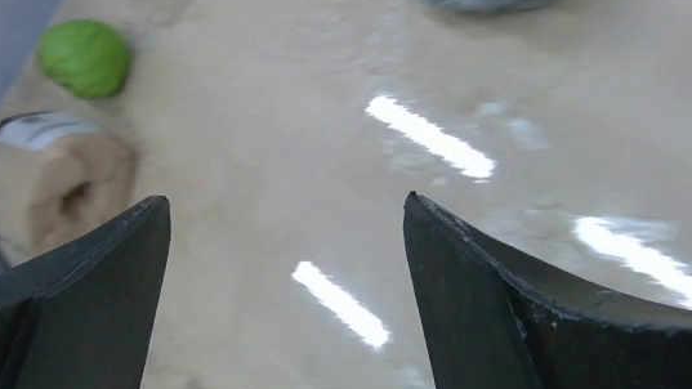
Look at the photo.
### Must the tan paper towel roll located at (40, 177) travel right to line up horizontally with the gripper, which stays where it is? (yes/no)
Yes

### Considering only the image's vertical axis, to reach the green fruit located at (83, 54), which way does the tan paper towel roll need to move?
Up

### Are the gripper's fingertips right or left of the green fruit located at (83, 54) from this viewpoint?
Right

